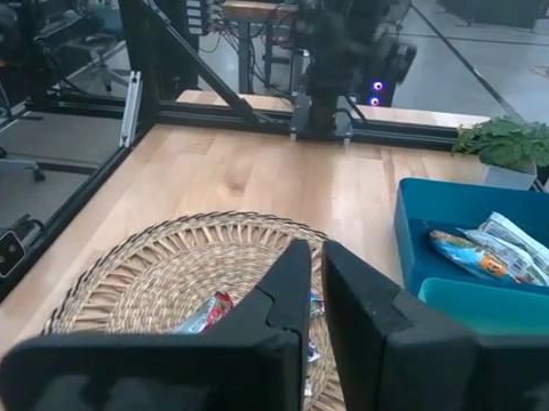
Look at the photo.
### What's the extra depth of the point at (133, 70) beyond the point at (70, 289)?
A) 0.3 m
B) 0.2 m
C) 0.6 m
A

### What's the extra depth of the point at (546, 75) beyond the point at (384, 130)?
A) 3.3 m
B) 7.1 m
A

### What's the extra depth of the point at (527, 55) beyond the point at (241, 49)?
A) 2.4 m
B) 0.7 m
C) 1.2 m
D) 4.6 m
A

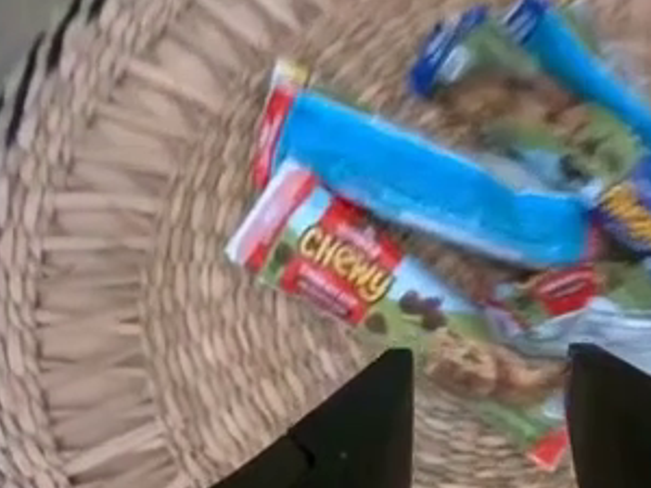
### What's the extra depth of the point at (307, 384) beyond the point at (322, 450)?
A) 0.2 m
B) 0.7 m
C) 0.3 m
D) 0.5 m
A

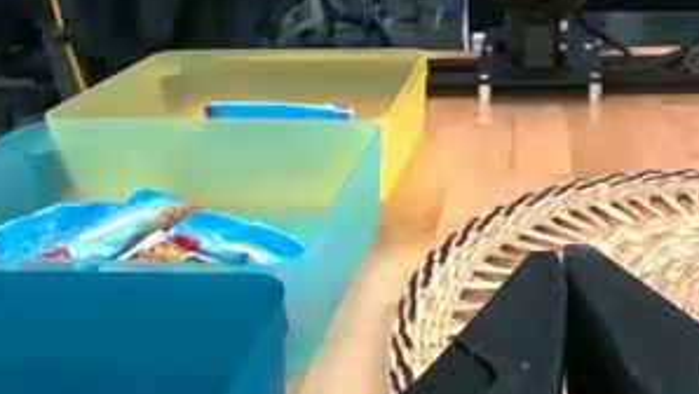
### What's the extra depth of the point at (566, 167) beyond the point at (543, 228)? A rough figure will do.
0.1 m

